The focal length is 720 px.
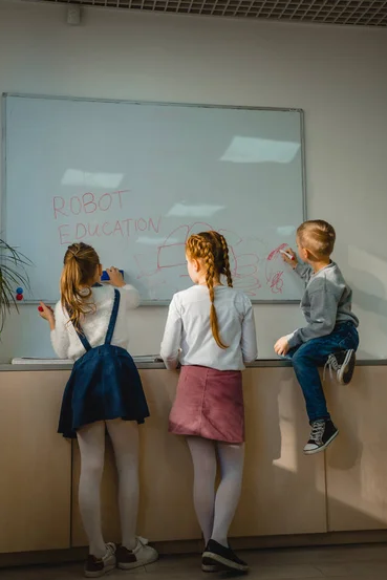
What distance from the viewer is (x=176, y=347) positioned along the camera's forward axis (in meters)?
2.63

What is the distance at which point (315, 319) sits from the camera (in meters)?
2.83

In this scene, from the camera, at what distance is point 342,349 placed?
2828 millimetres

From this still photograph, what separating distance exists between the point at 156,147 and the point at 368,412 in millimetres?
1662

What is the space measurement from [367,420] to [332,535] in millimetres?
481

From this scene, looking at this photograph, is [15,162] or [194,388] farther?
[15,162]

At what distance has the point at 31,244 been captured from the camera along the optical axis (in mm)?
3430

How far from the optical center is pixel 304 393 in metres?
2.79

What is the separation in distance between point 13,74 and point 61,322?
1.51 metres

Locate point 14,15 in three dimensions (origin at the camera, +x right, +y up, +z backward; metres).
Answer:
(-0.89, 1.36, -3.55)

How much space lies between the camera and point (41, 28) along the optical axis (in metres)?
3.57

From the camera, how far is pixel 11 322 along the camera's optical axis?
3.40 m

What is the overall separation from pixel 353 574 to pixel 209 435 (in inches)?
26.7

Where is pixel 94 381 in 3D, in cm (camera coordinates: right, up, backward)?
(-35, -32, -253)

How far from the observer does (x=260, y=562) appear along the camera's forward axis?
8.60ft

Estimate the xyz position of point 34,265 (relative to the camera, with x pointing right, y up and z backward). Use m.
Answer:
(-0.76, 0.12, -3.42)

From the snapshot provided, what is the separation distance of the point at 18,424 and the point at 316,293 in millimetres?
1244

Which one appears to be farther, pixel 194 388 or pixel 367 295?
pixel 367 295

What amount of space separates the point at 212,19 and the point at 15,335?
1.93 m

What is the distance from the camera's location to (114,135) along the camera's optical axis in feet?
11.7

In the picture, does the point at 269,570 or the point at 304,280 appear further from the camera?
the point at 304,280
